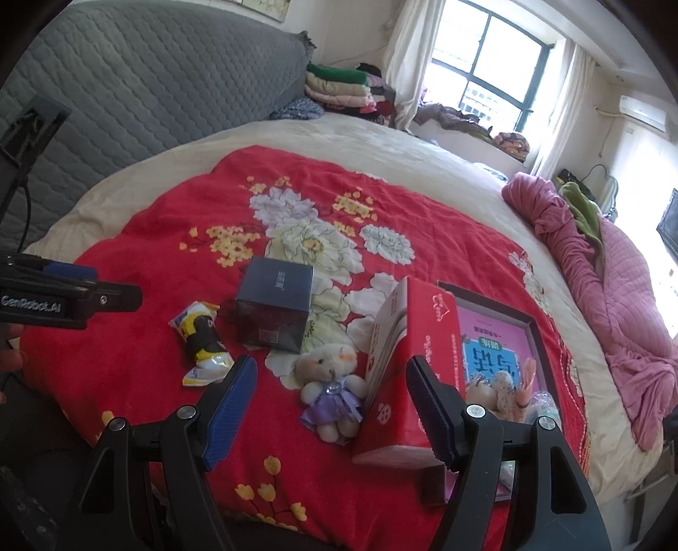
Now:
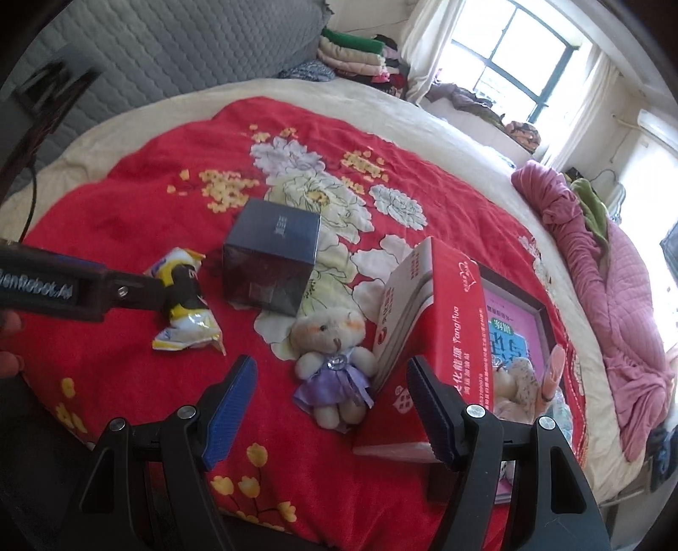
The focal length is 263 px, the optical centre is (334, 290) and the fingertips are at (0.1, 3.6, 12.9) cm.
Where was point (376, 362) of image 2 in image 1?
[366, 385]
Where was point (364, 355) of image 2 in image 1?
[356, 381]
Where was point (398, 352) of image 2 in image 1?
[380, 377]
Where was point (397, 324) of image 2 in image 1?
[381, 354]
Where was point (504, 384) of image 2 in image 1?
[484, 396]
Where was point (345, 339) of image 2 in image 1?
[338, 369]
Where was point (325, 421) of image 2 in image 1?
[327, 436]
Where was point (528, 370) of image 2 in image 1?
[505, 382]
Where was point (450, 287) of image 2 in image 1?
[423, 319]
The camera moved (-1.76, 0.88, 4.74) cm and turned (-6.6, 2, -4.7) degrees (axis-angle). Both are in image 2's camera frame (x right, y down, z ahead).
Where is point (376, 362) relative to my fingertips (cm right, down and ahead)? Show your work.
Same point in image 1: (366, 385)
Lens distortion: small
Corrected for the turn = (366, 385) rotated by (6.6, -2, 4.7) degrees = (349, 354)
Disparity in x = 349 - 376 = -27 px
Pixels from centre = 349 - 334 = 15 px
Depth = (focal length × move right - pixels from centre × move ahead) / disparity = (263 × (-1.76) - 15 × 4.74) / (-27) = (-462.88 - 71.1) / (-27) = -533.98 / (-27) = 19.8 cm
Right of the camera ≈ 3.3 cm
Down from the camera ≈ 5.6 cm
From the fingertips = (right, down, depth) - fingertips = (3.3, 5.6, 19.8) - (0.1, 3.6, 12.9) = (3.2, 2.0, 6.9) cm
Between the fingers? no
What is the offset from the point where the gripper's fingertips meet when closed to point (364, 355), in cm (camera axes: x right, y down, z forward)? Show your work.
Same point in image 1: (356, 381)
Lens distortion: small
Corrected for the turn = (356, 381) rotated by (6.6, -2, 4.7) degrees = (340, 349)
Disparity in x = 340 - 364 = -24 px
Pixels from centre = 340 - 334 = 6 px
Depth = (focal length × move right - pixels from centre × move ahead) / disparity = (263 × (-1.76) - 6 × 4.74) / (-24) = (-462.88 - 28.44) / (-24) = -491.32 / (-24) = 20.5 cm
Right of the camera ≈ 2.5 cm
Down from the camera ≈ 5.2 cm
From the fingertips = (right, down, depth) - fingertips = (2.5, 5.2, 20.5) - (0.1, 3.6, 12.9) = (2.4, 1.6, 7.6) cm
Between the fingers? no
